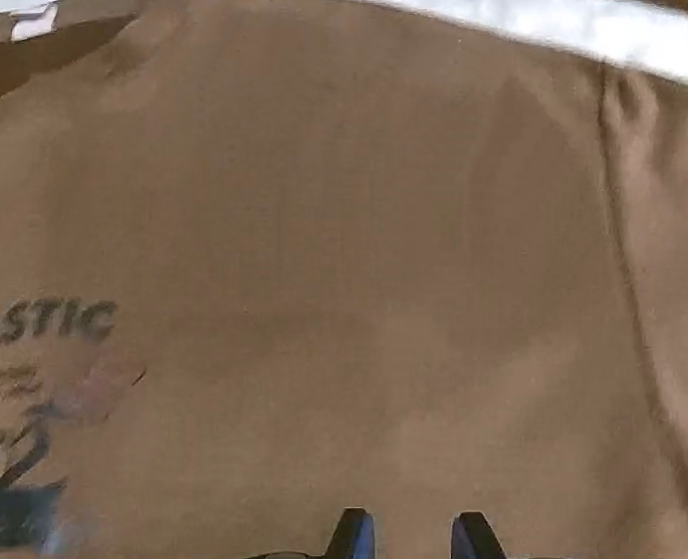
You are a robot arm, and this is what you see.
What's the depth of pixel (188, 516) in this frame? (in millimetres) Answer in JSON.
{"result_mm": 200}
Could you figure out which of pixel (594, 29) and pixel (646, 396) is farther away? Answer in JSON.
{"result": "pixel (594, 29)"}
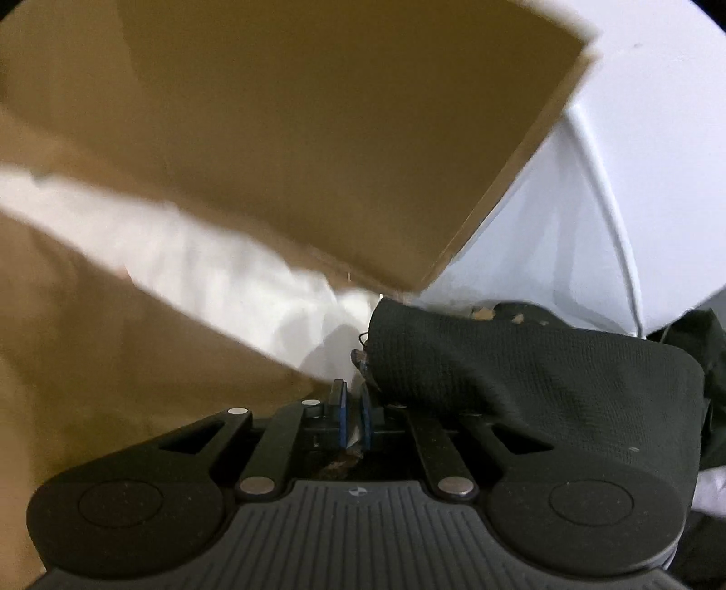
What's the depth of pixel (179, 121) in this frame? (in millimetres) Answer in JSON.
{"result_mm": 183}
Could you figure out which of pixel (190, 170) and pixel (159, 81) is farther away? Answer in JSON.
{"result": "pixel (190, 170)"}
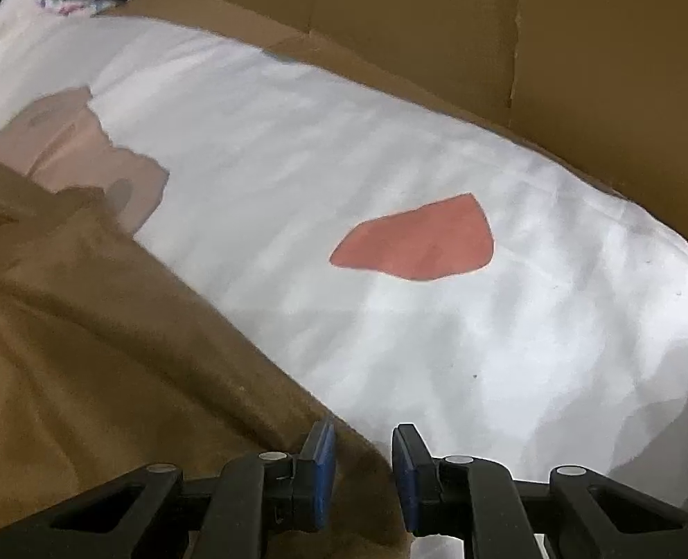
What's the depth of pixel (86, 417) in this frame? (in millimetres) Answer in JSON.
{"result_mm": 172}
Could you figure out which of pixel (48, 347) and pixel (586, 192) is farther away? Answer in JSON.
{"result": "pixel (586, 192)"}
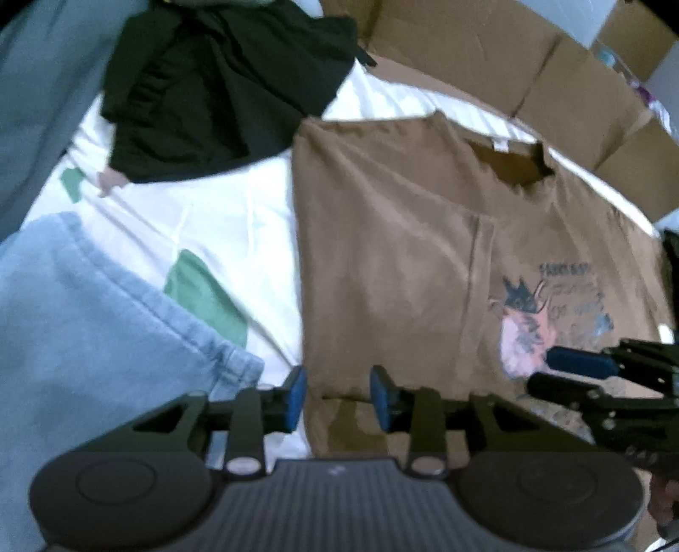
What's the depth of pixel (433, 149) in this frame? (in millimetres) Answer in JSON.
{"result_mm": 284}
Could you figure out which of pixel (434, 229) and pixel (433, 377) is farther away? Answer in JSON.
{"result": "pixel (434, 229)"}
